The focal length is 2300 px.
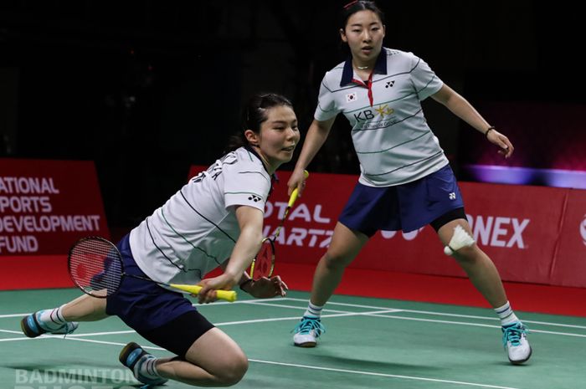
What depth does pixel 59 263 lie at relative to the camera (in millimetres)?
20937

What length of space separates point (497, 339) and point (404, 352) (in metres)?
1.55

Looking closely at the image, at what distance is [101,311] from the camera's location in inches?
394

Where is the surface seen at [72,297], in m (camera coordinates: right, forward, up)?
(-1.56, 16.31, -0.73)

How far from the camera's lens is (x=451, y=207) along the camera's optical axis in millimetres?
11820

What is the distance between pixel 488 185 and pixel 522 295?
2503mm

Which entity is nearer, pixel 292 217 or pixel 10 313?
pixel 10 313

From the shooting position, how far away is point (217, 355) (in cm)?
891

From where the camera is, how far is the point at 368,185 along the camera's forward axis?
40.2 ft

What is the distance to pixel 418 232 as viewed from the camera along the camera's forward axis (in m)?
21.2

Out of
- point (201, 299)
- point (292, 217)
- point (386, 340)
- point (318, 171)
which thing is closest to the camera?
point (201, 299)

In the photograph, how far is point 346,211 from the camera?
12398mm

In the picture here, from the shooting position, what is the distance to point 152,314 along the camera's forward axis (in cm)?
912

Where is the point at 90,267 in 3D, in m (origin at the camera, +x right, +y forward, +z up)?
(-0.81, 9.24, -0.29)

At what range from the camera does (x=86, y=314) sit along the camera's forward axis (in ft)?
33.1

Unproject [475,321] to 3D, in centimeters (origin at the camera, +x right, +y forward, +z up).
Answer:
(123, 1545, -85)

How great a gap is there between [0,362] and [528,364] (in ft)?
9.44

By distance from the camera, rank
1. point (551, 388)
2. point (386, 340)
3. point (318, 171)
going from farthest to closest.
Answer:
point (318, 171) → point (386, 340) → point (551, 388)

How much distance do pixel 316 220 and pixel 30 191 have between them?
2.75 m

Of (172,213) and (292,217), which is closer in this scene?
(172,213)

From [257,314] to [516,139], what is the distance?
2128 centimetres

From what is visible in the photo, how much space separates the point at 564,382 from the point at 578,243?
9.22m

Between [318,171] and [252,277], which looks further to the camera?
[318,171]
